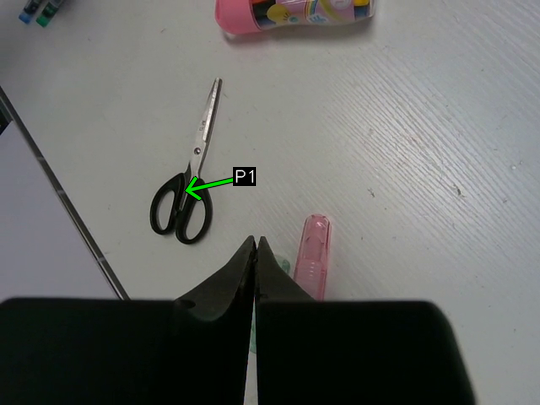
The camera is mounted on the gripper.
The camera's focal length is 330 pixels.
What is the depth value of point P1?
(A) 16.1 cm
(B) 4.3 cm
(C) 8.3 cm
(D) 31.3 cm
D
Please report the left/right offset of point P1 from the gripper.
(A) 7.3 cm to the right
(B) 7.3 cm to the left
B
